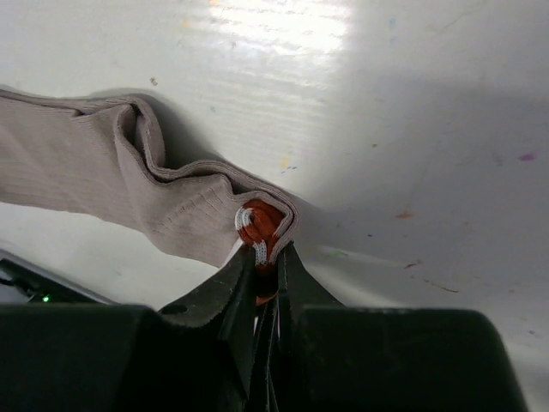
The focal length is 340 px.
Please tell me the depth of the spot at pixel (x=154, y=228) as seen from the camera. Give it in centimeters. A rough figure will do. The camera is separated from the spot at pixel (x=154, y=228) by 17 cm.
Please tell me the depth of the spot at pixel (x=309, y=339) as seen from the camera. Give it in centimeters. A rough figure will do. The camera is separated from the spot at pixel (x=309, y=339) by 3 cm.
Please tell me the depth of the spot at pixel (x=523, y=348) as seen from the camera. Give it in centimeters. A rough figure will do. The camera is separated from the spot at pixel (x=523, y=348) by 14 cm.
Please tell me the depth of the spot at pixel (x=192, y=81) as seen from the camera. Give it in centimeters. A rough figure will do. The camera is separated from the spot at pixel (x=192, y=81) by 12 cm.
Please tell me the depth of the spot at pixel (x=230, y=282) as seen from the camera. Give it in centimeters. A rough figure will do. The camera is separated from the spot at pixel (x=230, y=282) by 9 cm.
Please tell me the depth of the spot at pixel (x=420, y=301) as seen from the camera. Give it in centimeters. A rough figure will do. The camera is separated from the spot at pixel (x=420, y=301) by 15 cm.
